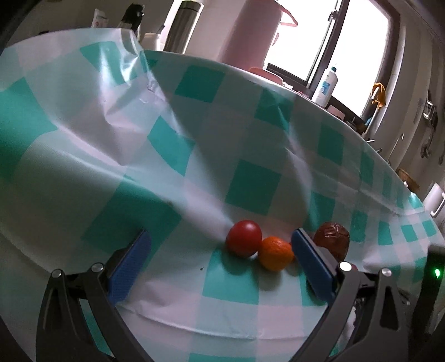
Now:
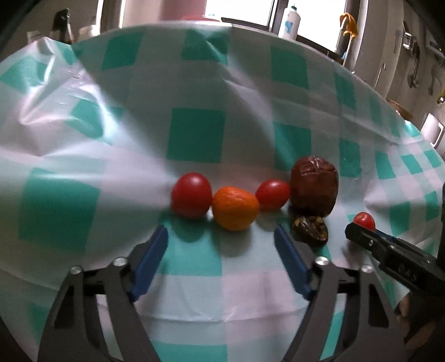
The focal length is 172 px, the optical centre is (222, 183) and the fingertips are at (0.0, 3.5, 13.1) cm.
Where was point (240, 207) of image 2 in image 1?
[284, 254]
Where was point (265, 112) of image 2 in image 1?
[307, 180]
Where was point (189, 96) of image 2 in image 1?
[254, 153]
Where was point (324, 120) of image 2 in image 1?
[346, 192]
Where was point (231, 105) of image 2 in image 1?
[285, 170]
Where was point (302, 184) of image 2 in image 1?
[323, 243]
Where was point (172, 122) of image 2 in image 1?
[236, 171]
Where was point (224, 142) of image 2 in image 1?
[273, 199]
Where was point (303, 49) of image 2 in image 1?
[344, 128]
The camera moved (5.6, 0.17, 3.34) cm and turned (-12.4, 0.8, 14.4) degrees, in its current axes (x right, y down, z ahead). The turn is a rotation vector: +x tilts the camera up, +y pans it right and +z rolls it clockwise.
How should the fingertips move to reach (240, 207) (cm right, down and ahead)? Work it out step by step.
In image 1: (284, 254)
Lens distortion: too large to triangulate
Depth ≈ 13.3 cm
Right of the camera = (x − centre x) × depth ÷ focal length = (240 − 222) × 13.3 ÷ 172 = 1.4 cm
Down from the camera = (y − centre y) × depth ÷ focal length = (207 − 183) × 13.3 ÷ 172 = 1.9 cm
Offset = (right, down, depth) − fingertips = (1.4, 1.9, 13.3) − (0.0, 3.5, 13.1) = (1.4, -1.6, 0.2) cm
If I closed now, would that point be between the fingertips? maybe
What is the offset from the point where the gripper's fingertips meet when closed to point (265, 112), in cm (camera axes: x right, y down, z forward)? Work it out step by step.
In image 1: (307, 180)
Lens distortion: too large to triangulate
Depth ≈ 17.9 cm
Right of the camera ≈ 4.9 cm
Down from the camera ≈ -8.1 cm
Offset = (right, down, depth) − fingertips = (4.9, -8.1, 17.9) − (0.0, 3.5, 13.1) = (4.9, -11.6, 4.8) cm
If I closed now, would that point be between the fingertips? no
